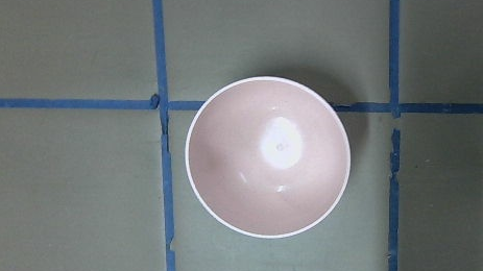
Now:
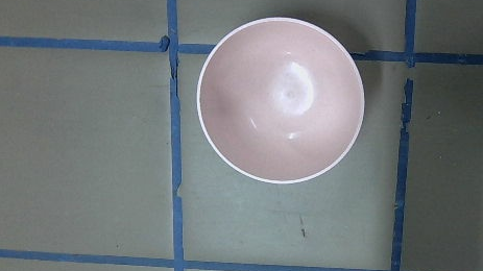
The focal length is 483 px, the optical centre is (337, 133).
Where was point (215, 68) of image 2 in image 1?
[203, 125]
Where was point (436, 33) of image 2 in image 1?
[420, 84]
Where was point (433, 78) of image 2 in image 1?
[419, 127]
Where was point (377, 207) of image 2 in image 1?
[369, 257]
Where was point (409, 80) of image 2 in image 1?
[396, 130]
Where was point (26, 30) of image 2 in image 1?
[22, 92]
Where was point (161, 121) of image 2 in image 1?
[153, 177]
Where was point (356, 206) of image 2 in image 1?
[348, 257]
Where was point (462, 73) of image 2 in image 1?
[448, 121]
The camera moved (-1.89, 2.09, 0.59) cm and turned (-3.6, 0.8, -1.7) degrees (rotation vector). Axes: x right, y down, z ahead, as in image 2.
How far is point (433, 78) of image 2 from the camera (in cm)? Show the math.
Match in image 1: (419, 127)
Lens distortion: small
With the camera's turn undone = (419, 127) rotated by (3.6, -0.8, 1.7) degrees = (413, 99)
Shift in y = 99 − 78 = 21 px
Pixels from centre = 99 − 133 = -34 px
Depth = (focal length × move down − pixels from centre × move ahead) ÷ shift = (483 × 2.09 − (-34) × 0.59) ÷ 21 = (1009.47 − (-20.06)) ÷ 21 = 1029.53 ÷ 21 = 49.0 cm
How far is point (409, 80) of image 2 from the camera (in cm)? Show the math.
Match in image 1: (396, 130)
Lens distortion: small
With the camera's turn undone = (396, 130) rotated by (3.6, -0.8, 1.7) degrees = (390, 101)
Shift in y = 101 − 80 = 21 px
Pixels from centre = 101 − 133 = -32 px
Depth = (focal length × move down − pixels from centre × move ahead) ÷ shift = (483 × 2.09 − (-32) × 0.59) ÷ 21 = (1009.47 − (-18.88)) ÷ 21 = 1028.35 ÷ 21 = 49.0 cm
